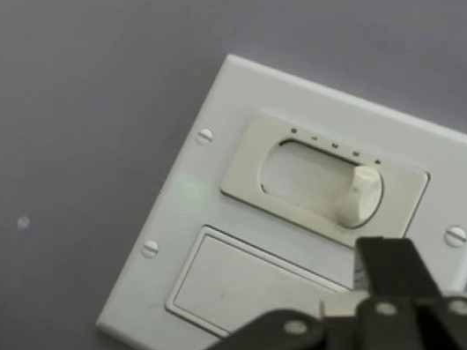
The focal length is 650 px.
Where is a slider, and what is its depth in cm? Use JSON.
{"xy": [359, 196], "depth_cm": 20.9}
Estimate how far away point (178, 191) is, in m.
0.23
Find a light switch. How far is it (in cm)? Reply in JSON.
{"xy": [283, 239], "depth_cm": 21.9}
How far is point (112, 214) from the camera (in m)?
0.25
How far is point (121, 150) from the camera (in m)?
0.25
